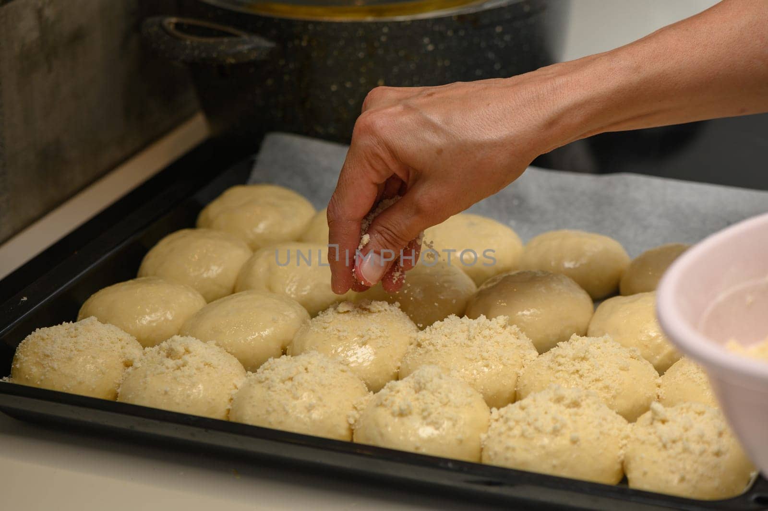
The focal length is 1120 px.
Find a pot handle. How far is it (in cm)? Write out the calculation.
Position in the image: (203, 41)
Edges: (141, 31), (270, 51)
Size in the image = √((270 − 141)² + (51 − 31)²) = 131 px
True size ≈ 9.7 cm
Depth = focal length × true size / size in the image = 1120 × 9.7 / 131 = 82.9 cm
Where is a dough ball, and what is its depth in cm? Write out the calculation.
Position in the image: (559, 436)
Edges: (488, 431), (625, 440)
Size in the image = √((625 − 488)² + (440 − 431)²) = 137 px
True size ≈ 7.2 cm
Depth = focal length × true size / size in the image = 1120 × 7.2 / 137 = 58.9 cm
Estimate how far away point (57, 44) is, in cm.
84.2
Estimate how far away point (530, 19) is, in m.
0.842
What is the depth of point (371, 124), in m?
0.637
